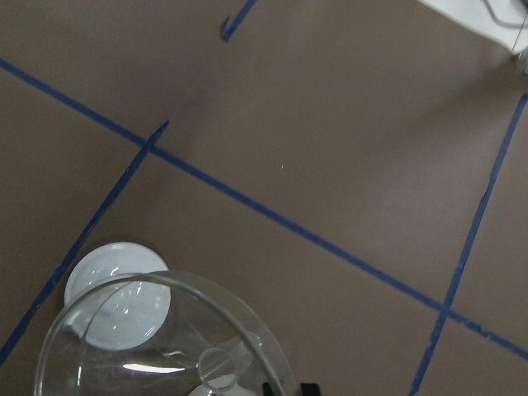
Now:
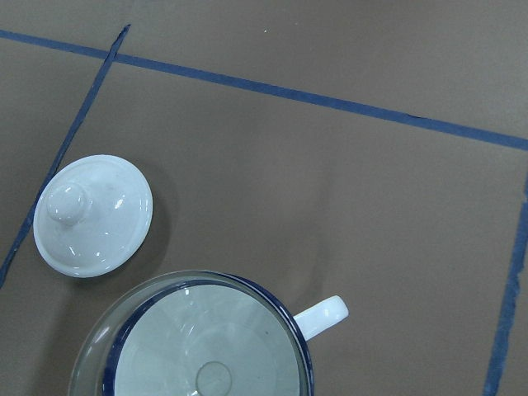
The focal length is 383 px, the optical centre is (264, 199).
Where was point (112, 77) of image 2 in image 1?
[147, 167]
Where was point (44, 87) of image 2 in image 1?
[80, 158]
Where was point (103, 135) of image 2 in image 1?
[132, 220]
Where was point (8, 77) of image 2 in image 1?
[45, 137]
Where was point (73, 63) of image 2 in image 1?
[111, 143]
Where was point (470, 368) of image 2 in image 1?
out of view
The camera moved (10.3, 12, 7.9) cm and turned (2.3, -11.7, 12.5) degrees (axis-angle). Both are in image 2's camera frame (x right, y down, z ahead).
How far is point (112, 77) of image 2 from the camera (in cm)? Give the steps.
Match in image 1: (147, 167)
Lens distortion: small
Corrected for the turn = (147, 167) rotated by (-2.3, 11.7, -12.5) degrees = (226, 200)
Shift in y = 200 − 77 = 123 px
Pixels from centre = 200 − 199 = 1 px
Depth = (focal length × move down − pixels from centre × move ahead) ÷ shift = (383 × 12 − 1 × 7.9) ÷ 123 = (4596 − 7.9) ÷ 123 = 4588.1 ÷ 123 = 37.3 cm
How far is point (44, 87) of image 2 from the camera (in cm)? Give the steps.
Match in image 1: (80, 158)
Lens distortion: small
Corrected for the turn = (80, 158) rotated by (-2.3, 11.7, -12.5) degrees = (166, 205)
Shift in x = 166 − 44 = 122 px
Pixels from centre = 166 − 264 = -98 px
Depth = (focal length × move right − pixels from centre × move ahead) ÷ shift = (383 × 10.3 − (-98) × 7.9) ÷ 122 = (3944.9 − (-774.2)) ÷ 122 = 4719.1 ÷ 122 = 38.7 cm
